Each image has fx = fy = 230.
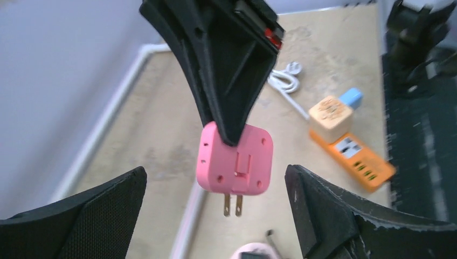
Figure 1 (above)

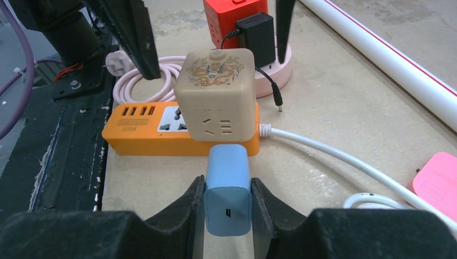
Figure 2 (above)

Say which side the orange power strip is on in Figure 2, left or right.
Left

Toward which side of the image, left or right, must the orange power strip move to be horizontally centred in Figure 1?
Left

